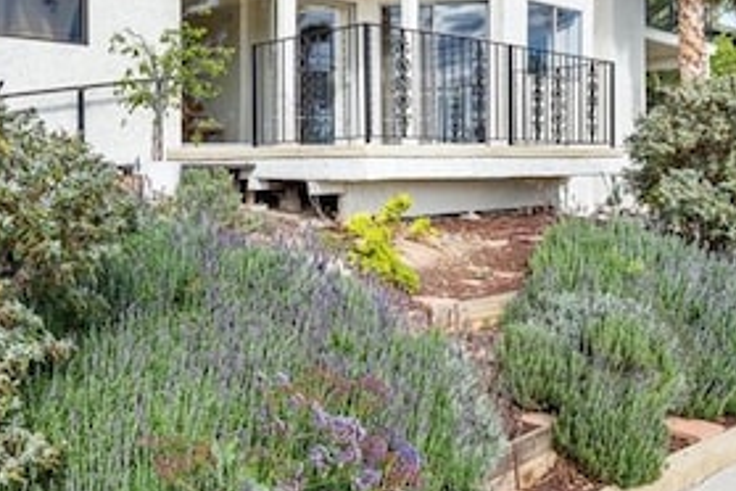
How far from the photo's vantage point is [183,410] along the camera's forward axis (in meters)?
3.45

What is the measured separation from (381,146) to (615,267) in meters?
3.13

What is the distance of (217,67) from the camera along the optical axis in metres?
8.84

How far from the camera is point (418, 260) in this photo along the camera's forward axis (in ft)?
26.8

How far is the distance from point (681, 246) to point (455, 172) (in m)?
3.05

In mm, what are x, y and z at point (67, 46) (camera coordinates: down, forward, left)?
(-2202, 8844, 3323)

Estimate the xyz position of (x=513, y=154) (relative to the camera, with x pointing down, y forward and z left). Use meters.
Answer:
(-1.14, 10.92, -1.73)

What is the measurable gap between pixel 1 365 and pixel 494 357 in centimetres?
329

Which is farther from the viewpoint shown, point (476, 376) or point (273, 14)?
point (273, 14)

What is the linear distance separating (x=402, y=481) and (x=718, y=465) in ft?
8.90

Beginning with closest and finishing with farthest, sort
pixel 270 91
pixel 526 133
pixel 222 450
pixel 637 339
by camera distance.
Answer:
pixel 222 450
pixel 637 339
pixel 270 91
pixel 526 133

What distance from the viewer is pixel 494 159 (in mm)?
10621

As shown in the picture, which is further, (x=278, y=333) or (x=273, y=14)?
(x=273, y=14)

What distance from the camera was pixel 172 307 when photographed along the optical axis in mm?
4419

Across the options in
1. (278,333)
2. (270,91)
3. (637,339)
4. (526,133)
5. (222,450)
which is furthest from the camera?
(526,133)

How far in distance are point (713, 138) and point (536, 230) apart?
8.13ft

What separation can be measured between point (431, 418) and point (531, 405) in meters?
1.39

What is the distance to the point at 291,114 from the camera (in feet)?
33.6

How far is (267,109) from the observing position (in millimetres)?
11417

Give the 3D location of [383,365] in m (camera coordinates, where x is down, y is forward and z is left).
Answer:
(0.57, 4.20, -0.05)

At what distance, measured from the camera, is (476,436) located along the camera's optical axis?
4.19 m

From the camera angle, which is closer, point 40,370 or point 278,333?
point 40,370

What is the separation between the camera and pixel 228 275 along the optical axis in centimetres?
488
